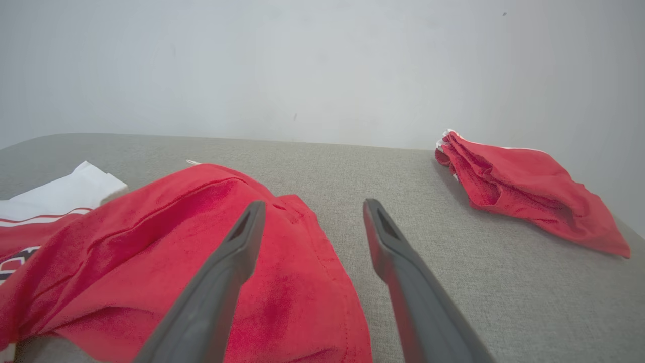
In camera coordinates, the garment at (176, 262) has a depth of 17 centimetres.
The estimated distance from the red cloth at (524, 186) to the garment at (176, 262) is 30 centimetres.
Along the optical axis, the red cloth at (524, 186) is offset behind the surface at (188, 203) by 4 centimetres.
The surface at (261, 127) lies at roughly 59 centimetres from the camera.
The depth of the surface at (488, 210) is 25 centimetres.
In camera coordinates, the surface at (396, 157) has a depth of 38 centimetres.
